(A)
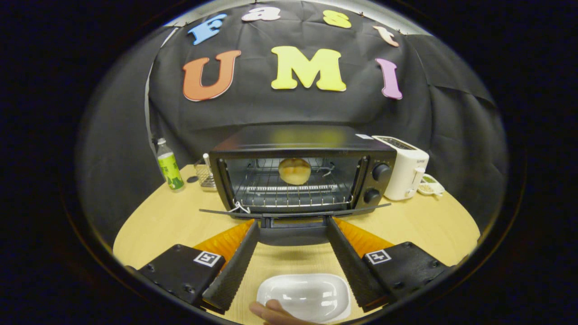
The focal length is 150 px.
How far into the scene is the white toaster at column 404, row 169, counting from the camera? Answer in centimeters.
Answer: 29.0 cm.
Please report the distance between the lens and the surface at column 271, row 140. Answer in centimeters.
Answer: Its depth is about 24.6 cm.
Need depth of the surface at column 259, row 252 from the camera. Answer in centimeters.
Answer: 23.0 cm.
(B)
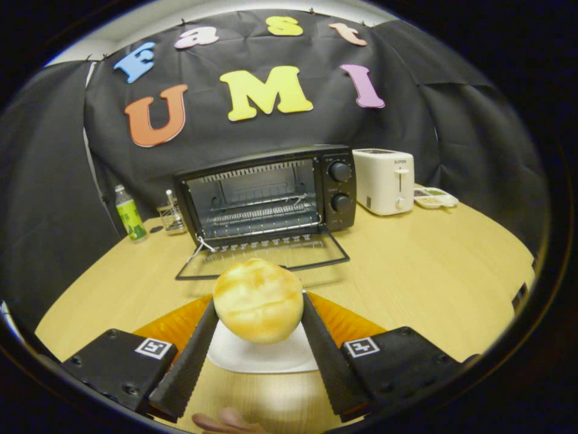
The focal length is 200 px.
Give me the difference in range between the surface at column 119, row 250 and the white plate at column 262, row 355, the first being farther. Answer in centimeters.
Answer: I'd say 30.4 cm.
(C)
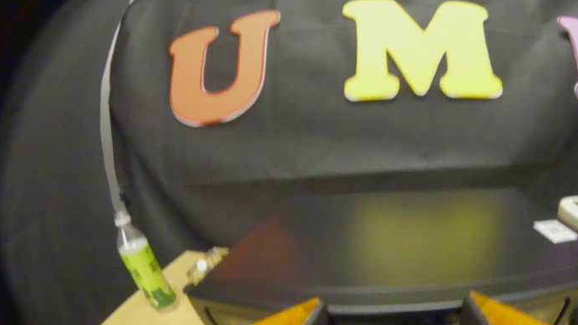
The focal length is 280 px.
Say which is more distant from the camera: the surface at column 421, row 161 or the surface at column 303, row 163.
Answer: It's the surface at column 303, row 163.
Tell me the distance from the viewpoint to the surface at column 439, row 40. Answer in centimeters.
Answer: It's about 54.3 cm away.
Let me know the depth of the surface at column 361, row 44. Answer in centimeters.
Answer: I'd say 60.5 cm.
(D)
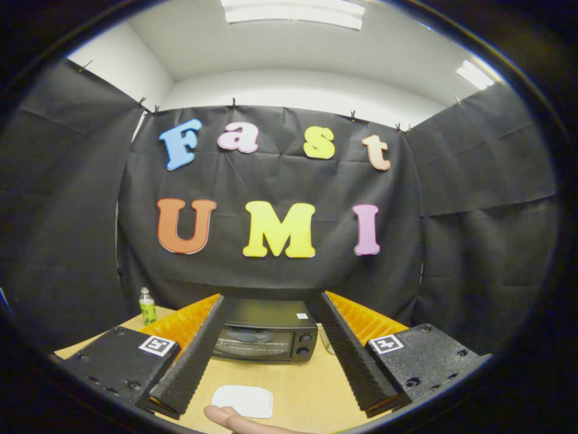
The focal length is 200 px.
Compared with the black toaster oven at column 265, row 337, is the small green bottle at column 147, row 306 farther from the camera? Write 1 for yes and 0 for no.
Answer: 1
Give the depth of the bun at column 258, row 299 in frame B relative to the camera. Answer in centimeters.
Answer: About 10.8 cm from the camera.
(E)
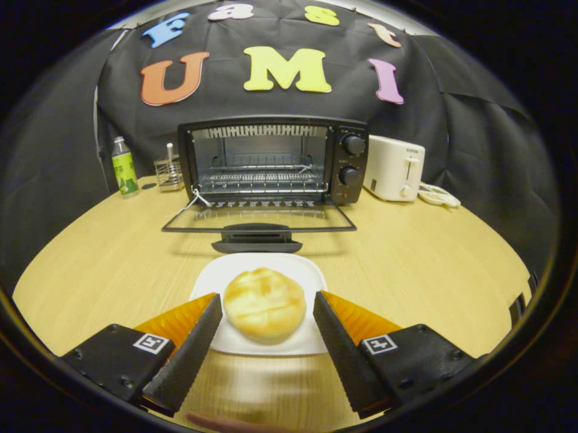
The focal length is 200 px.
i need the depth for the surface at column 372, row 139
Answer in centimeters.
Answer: I'd estimate 40.3 cm.
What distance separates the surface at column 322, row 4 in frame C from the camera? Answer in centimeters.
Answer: About 63.3 cm.
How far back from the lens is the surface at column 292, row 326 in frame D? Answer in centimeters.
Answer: I'd say 43.8 cm.
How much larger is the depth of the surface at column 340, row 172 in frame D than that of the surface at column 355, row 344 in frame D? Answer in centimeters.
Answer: Estimated 96.3 cm.
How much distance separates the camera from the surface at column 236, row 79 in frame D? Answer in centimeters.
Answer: Around 119.0 cm.
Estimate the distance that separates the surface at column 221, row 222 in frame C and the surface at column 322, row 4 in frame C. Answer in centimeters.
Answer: About 71.3 cm, straight-line.
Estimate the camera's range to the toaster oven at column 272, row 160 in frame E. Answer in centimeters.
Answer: I'd estimate 52.6 cm.
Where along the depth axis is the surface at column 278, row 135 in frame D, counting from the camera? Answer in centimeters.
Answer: I'd estimate 103.9 cm.
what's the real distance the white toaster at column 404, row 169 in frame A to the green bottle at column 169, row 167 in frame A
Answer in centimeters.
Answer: Around 66.7 cm, point to point.
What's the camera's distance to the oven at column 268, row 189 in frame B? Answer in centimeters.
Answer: Close to 54.9 cm.
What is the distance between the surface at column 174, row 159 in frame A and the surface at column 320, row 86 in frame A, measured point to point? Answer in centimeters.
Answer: That's roughly 65.2 cm.
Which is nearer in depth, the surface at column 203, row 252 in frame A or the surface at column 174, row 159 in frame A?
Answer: Closer: the surface at column 203, row 252 in frame A
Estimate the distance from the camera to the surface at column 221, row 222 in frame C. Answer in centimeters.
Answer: 73.9 cm from the camera.
